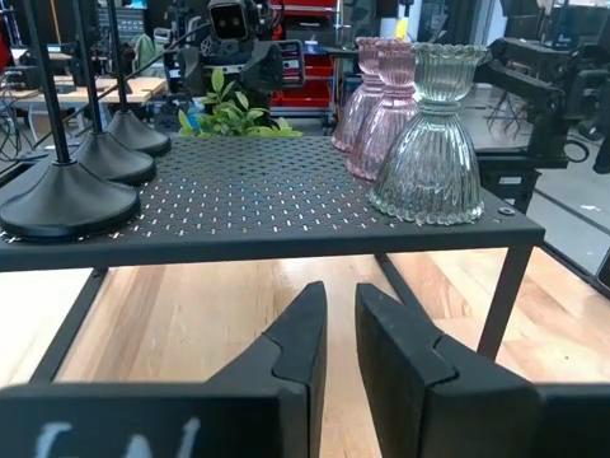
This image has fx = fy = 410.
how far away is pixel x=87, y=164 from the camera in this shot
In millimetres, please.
267 mm.

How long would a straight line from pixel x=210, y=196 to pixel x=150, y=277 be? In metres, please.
Just about 0.198 m.

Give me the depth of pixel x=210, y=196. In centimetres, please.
About 25.0 cm from the camera.

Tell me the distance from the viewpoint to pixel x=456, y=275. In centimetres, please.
Roughly 43.5 cm from the viewpoint.

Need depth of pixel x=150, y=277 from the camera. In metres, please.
Maybe 0.408 m.

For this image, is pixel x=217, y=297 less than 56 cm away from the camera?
Yes.

